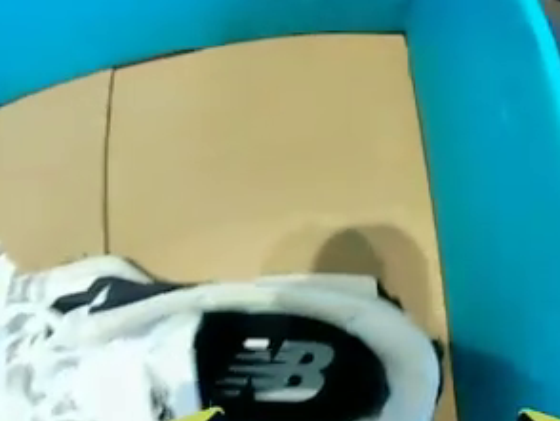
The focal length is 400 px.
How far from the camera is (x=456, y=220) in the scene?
0.651 feet

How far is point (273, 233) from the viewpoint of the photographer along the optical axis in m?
0.238

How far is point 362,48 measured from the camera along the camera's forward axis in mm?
260

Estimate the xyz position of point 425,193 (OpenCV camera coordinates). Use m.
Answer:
(0.089, -0.012, 0.236)

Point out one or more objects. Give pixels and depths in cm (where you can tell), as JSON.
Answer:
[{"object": "box", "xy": [511, 183], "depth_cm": 14.0}, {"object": "white shoe", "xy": [214, 366]}]

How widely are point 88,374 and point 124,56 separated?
21.4cm

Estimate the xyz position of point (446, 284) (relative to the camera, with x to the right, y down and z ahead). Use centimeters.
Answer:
(9.7, 4.3, 21.7)

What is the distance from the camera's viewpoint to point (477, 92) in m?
0.161

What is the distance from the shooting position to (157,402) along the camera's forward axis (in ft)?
0.418

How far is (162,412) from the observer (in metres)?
0.127

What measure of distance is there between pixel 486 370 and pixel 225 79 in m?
0.237

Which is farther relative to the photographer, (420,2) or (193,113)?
(193,113)

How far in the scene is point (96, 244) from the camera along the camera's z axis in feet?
0.801

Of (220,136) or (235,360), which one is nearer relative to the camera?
(235,360)

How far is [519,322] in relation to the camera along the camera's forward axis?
0.136m

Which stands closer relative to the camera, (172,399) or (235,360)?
(172,399)

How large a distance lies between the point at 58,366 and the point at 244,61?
0.698 feet

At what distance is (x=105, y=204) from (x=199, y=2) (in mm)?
138
